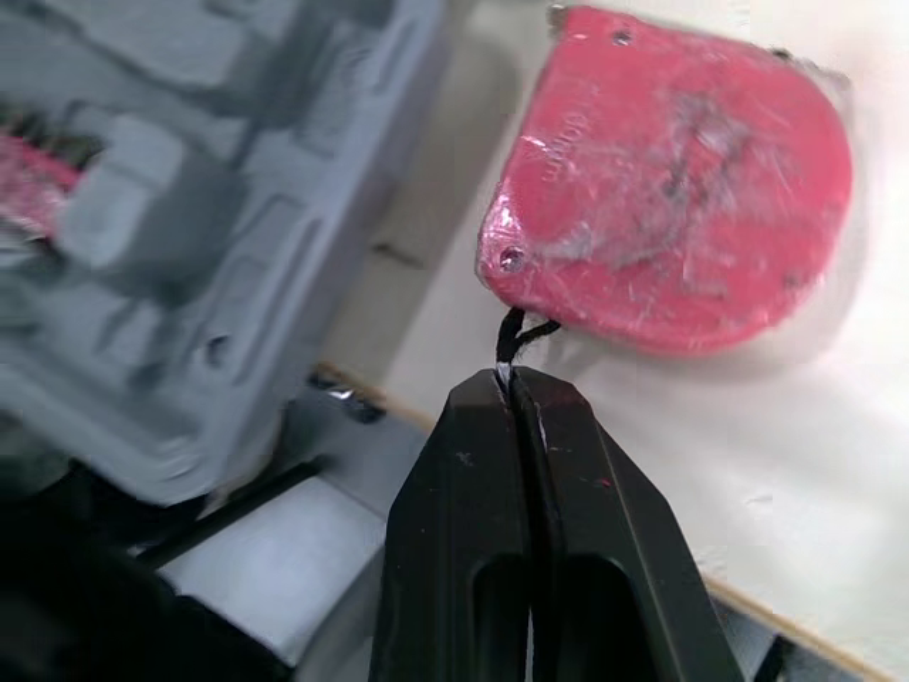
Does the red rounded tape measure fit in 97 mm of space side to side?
Yes
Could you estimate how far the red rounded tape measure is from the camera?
The estimated depth of the red rounded tape measure from the camera is 92 mm.
